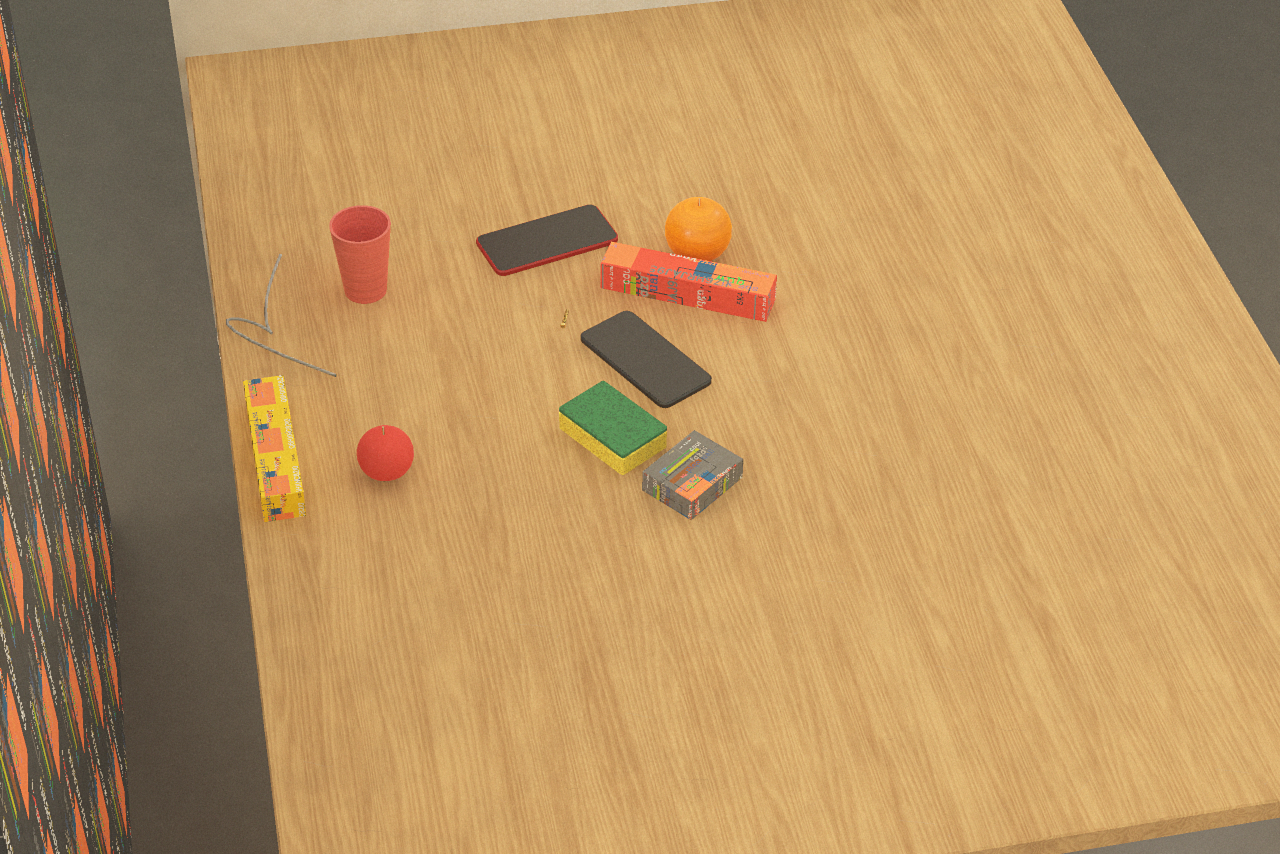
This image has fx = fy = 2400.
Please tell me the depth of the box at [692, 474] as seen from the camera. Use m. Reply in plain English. The box at [692, 474] sits 2.52m from the camera.
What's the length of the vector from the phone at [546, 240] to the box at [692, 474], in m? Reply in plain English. The distance of the phone at [546, 240] from the box at [692, 474] is about 0.45m.
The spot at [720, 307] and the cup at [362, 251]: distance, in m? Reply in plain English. The spot at [720, 307] and the cup at [362, 251] sit about 0.41m from each other.
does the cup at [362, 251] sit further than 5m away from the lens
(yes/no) no
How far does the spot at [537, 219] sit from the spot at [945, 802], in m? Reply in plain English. distance from the spot at [945, 802] to the spot at [537, 219] is roughly 0.95m
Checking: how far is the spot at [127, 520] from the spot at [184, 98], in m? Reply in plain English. The straight-line distance between the spot at [127, 520] and the spot at [184, 98] is 0.78m.
